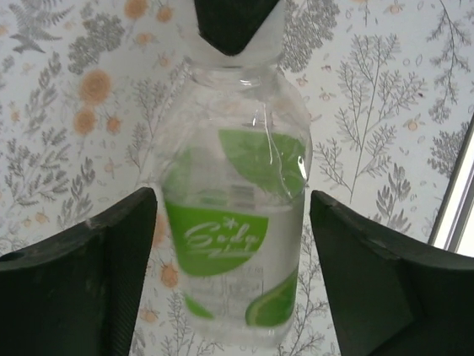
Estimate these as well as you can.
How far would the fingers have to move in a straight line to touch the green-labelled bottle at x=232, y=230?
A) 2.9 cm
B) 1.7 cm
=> A
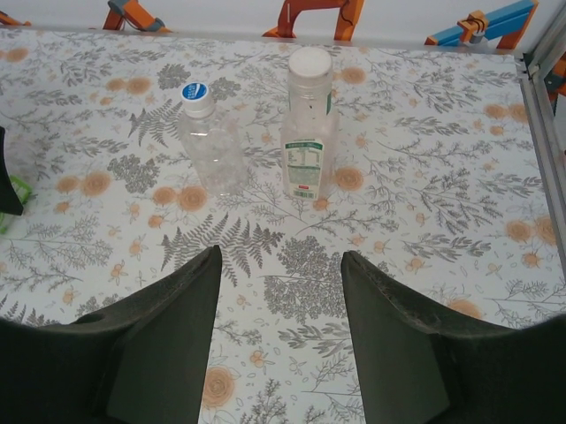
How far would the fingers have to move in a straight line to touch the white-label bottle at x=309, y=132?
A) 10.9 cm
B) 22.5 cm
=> B
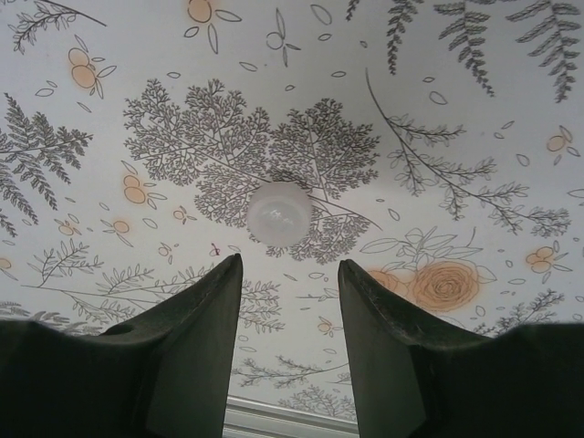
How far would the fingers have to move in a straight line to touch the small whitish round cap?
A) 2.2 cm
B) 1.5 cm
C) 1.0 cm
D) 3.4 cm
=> D
